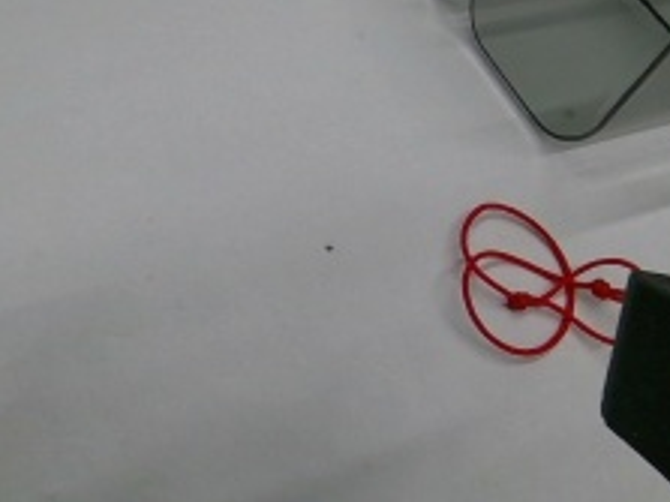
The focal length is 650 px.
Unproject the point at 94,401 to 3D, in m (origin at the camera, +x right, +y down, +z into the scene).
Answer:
(-0.049, 0.031, 0.127)

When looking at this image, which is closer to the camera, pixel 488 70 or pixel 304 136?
pixel 304 136

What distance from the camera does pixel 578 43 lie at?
7.62 inches

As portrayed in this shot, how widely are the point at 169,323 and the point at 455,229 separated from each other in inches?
3.01

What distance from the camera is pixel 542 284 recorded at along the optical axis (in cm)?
16.8

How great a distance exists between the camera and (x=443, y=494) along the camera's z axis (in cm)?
13.4

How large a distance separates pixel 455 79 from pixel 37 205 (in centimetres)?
12.5

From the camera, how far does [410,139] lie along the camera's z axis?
185mm

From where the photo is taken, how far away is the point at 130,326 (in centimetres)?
13.7

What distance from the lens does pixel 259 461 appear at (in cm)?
12.9

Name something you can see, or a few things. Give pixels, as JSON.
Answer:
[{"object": "red cord", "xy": [530, 284]}]

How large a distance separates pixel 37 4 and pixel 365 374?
13.9cm

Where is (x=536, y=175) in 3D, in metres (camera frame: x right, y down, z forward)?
(0.054, -0.020, 0.188)

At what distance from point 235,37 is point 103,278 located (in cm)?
8.8

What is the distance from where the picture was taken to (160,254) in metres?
0.148

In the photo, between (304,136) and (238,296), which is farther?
(304,136)

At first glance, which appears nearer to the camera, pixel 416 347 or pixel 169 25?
pixel 416 347

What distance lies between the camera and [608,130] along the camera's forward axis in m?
0.191
